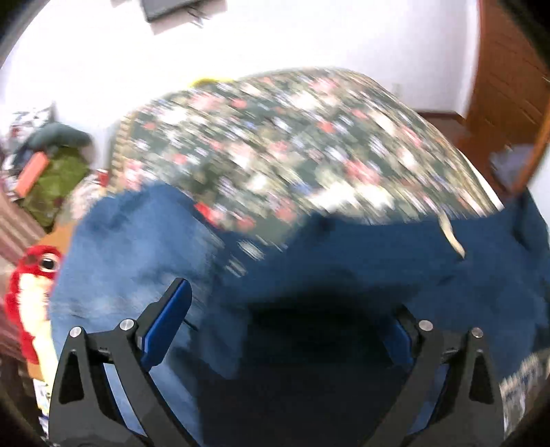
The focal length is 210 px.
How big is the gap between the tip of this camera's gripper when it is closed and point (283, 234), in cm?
9.4

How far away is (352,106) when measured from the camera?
30.9 centimetres

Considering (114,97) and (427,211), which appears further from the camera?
(114,97)

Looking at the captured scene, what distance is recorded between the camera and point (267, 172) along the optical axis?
0.316 meters

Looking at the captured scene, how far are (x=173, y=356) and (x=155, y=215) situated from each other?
0.116 metres

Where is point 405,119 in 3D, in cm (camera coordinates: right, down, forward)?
(25.2, -20.1, 31.9)

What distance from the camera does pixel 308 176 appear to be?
0.938 ft

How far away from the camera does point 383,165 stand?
0.267 metres

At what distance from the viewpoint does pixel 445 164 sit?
28.5cm

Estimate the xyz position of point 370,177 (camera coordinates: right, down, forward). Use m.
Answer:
(0.127, -0.060, 0.259)

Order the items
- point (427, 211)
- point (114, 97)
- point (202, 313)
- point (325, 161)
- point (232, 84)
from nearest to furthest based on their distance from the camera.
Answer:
point (202, 313)
point (427, 211)
point (325, 161)
point (232, 84)
point (114, 97)

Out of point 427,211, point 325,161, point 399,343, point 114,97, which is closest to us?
point 399,343

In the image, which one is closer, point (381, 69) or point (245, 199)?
point (245, 199)

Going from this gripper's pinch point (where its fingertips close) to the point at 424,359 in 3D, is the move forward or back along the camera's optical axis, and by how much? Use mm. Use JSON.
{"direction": "back", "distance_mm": 86}

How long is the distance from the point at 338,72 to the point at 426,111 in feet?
4.825

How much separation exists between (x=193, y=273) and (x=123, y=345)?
8.4 centimetres

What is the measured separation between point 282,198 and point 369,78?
1.670 ft

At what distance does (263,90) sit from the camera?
41.1cm

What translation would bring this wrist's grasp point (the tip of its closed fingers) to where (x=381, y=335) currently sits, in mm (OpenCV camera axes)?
(50, 19, -50)

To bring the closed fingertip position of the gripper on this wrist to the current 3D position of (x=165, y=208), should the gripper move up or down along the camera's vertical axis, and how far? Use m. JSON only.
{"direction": "up", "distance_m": 0.046}

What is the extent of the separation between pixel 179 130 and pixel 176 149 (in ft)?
0.153

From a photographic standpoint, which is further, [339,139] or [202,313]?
[339,139]

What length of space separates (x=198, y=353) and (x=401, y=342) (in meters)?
0.115

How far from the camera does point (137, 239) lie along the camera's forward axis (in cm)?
16.2

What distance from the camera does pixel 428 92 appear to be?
1.096m

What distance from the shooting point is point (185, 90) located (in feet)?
1.268

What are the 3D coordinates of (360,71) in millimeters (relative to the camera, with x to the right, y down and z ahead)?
(526, -935, 989)
